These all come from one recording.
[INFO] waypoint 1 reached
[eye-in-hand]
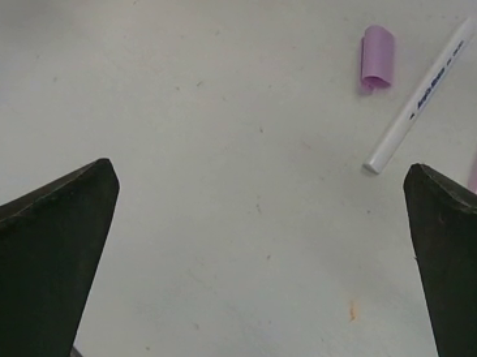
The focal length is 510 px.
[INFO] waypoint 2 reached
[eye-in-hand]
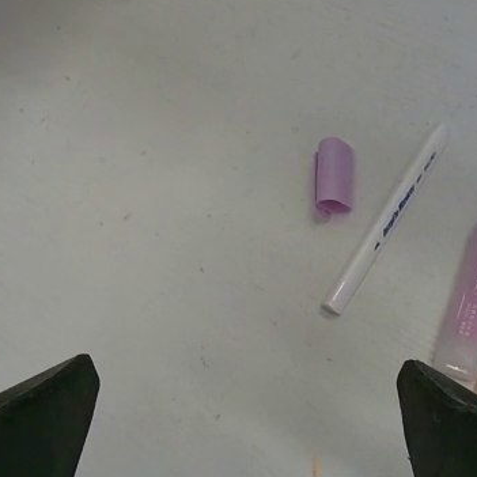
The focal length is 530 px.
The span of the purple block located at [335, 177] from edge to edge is 2.4 cm.
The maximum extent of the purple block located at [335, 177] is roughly 4.4 cm.
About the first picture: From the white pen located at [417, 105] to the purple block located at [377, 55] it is 4.3 cm.
